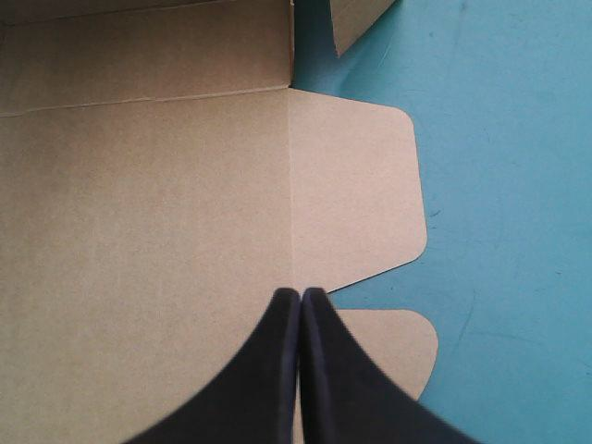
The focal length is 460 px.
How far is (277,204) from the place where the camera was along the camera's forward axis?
34.3 centimetres

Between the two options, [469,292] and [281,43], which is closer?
[469,292]

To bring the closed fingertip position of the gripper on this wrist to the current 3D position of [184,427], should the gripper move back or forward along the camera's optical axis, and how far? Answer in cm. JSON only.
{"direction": "back", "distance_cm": 6.1}

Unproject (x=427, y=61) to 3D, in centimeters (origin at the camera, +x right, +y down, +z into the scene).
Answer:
(10.8, -11.3, 37.3)

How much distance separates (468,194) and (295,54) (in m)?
0.18

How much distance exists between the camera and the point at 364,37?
0.39 metres

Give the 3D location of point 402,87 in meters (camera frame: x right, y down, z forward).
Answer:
(0.087, -0.091, 0.368)

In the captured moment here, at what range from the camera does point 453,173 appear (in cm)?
34.0

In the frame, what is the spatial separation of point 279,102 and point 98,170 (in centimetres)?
15.6

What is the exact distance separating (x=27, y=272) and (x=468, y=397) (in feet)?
1.06

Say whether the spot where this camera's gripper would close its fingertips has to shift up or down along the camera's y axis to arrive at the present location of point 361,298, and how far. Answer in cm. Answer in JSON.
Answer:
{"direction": "down", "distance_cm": 3.6}

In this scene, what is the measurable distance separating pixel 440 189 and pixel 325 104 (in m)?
0.11

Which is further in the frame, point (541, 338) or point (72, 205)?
point (72, 205)

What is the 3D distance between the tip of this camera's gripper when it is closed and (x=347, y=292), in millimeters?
206

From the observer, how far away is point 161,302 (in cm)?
32.5

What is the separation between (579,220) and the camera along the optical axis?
1.046 feet

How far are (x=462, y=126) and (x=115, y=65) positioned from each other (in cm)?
29.8

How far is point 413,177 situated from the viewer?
342 mm

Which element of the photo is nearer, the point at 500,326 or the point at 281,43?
the point at 500,326

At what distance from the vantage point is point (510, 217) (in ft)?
1.07

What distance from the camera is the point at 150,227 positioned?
346 millimetres

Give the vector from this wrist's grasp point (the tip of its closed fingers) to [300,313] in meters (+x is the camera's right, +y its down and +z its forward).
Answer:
(0.000, -0.007, -0.020)

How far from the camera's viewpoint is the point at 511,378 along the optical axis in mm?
293

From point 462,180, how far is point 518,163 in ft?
0.14

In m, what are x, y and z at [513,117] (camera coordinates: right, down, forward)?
(0.165, -0.063, 0.349)
